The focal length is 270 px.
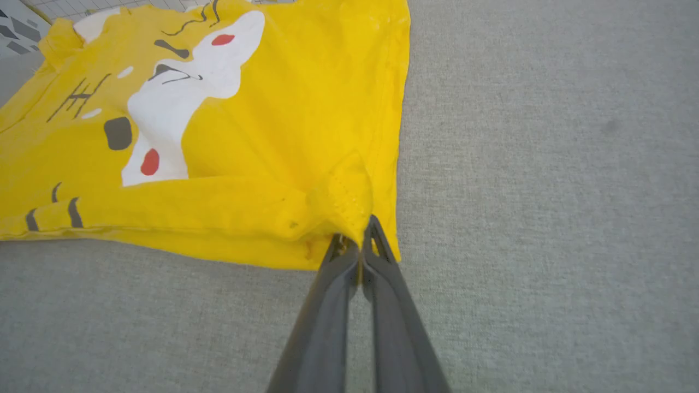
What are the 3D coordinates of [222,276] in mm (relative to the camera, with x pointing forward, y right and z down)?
(155, -74, 47)

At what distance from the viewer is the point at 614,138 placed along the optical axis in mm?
161

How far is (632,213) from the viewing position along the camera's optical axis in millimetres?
142

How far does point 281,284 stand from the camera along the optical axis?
148mm

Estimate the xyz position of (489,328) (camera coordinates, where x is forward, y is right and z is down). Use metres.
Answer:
(0.128, 0.066, 0.063)

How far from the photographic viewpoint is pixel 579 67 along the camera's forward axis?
0.189 m

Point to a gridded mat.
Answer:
[64, 9]

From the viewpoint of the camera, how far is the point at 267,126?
18.8 centimetres

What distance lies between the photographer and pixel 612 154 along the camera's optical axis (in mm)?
157

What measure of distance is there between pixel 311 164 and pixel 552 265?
0.464 ft

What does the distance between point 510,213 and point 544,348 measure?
66mm

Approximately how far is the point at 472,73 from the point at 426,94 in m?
0.039

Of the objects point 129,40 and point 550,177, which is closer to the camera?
point 550,177

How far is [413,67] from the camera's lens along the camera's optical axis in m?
0.207

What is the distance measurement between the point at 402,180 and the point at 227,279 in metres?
0.117

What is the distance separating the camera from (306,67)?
0.698ft

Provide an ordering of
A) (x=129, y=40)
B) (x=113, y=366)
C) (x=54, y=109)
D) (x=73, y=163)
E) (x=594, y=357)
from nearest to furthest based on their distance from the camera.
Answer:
(x=594, y=357), (x=113, y=366), (x=73, y=163), (x=54, y=109), (x=129, y=40)

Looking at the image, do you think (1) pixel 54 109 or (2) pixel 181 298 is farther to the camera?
(1) pixel 54 109
